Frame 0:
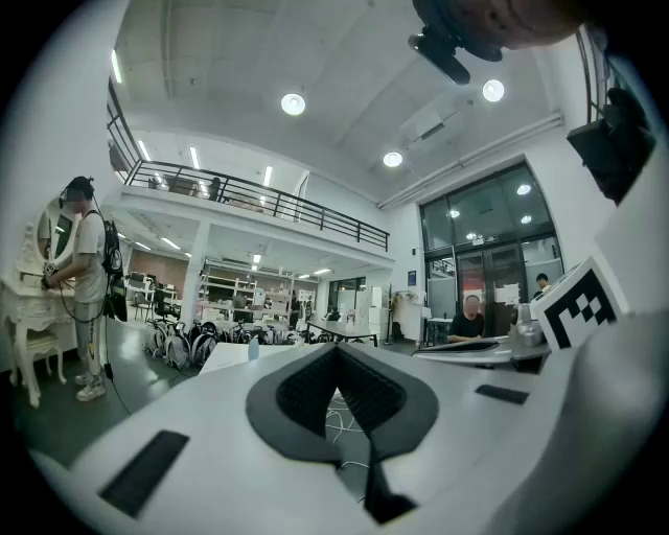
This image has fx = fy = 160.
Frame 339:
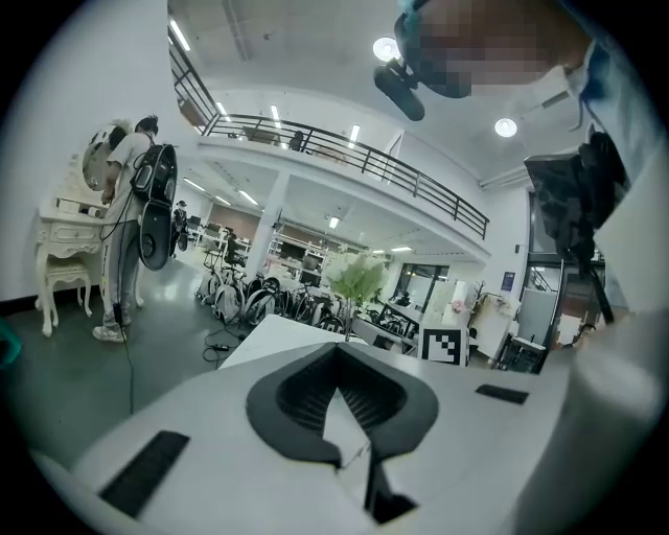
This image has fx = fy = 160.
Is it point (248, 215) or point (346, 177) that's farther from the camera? Point (248, 215).
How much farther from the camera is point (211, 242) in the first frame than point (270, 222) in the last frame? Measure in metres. 1.34 m.
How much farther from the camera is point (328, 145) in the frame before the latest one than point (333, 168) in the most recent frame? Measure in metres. 1.53 m.
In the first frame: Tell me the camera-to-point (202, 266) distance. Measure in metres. Approx. 2.55 m.
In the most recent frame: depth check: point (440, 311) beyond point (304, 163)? Yes.
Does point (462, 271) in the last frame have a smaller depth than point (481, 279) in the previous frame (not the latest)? No.
